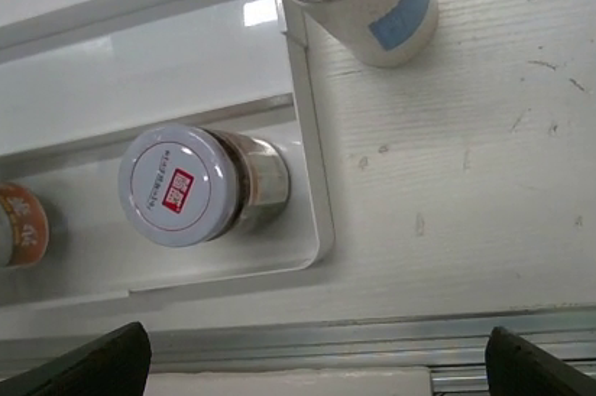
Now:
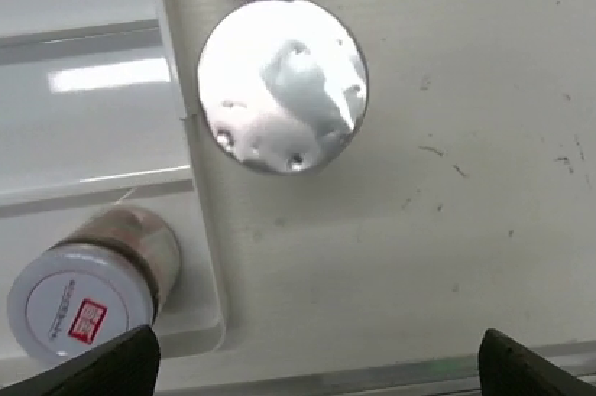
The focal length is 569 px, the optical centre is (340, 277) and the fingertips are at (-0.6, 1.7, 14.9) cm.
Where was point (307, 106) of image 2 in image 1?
out of view
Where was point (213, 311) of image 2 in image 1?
[315, 242]
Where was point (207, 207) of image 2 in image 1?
[311, 127]
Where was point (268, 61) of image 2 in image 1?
out of view
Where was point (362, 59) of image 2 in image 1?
out of view
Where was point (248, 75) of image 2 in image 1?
out of view
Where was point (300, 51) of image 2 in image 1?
out of view
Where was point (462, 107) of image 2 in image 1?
[576, 14]
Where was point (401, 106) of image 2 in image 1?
[507, 19]
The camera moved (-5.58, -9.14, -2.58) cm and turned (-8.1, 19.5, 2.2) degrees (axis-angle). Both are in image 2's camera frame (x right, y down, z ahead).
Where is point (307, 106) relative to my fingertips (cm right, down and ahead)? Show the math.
Match in image 1: out of view, so can't triangulate
Depth: about 18.6 cm
Right of the camera = (x - centre x) * depth / focal length = (307 - 340) * 18.6 / 569 = -1.1 cm
Down from the camera = (y - centre y) * depth / focal length = (106 - 277) * 18.6 / 569 = -5.6 cm
Offset = (right, down, depth) - fingertips = (-1.1, -5.6, 18.6) - (-0.6, 1.7, 14.9) = (-0.5, -7.3, 3.7) cm
Is that point where the fingertips would close? no
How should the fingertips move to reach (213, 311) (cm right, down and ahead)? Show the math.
Match in image 1: (315, 242)
Lens distortion: small
Corrected for the turn = (315, 242) rotated by (8.1, -19.5, -2.2) degrees = (104, 158)
Shift in y = 158 - 311 = -153 px
Pixels from centre = 158 - 277 = -119 px
Depth = (focal length * move down - pixels from centre * move ahead) / shift = (569 * (-9.14) - (-119) * (-2.58)) / (-153) = (-5200.66 - 307.02) / (-153) = -5507.68 / (-153) = 36.0 cm
Right of the camera = (x - centre x) * depth / focal length = (213 - 340) * 36.0 / 569 = -8.0 cm
Down from the camera = (y - centre y) * depth / focal length = (311 - 277) * 36.0 / 569 = 2.2 cm
Offset = (right, down, depth) - fingertips = (-8.0, 2.2, 36.0) - (-0.6, 1.7, 14.9) = (-7.4, 0.5, 21.1) cm
Is that point where the fingertips would close? no
